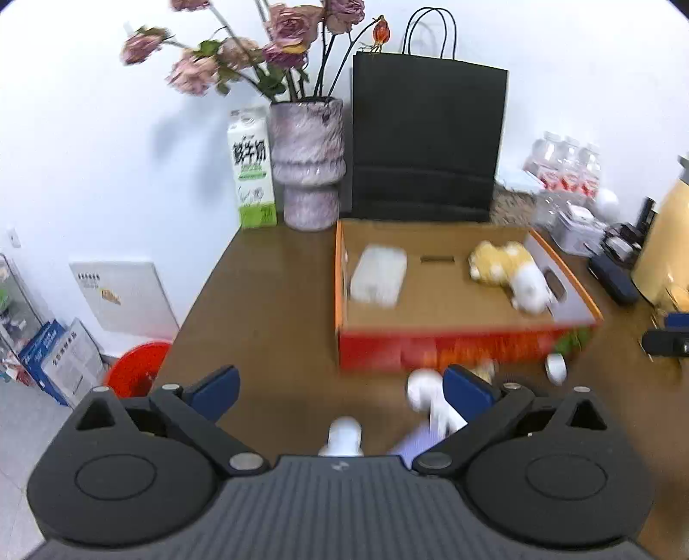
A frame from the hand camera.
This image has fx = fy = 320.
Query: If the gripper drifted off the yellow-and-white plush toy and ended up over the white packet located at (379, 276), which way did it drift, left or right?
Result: left
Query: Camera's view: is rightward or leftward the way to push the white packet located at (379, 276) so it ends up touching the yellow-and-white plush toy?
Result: rightward
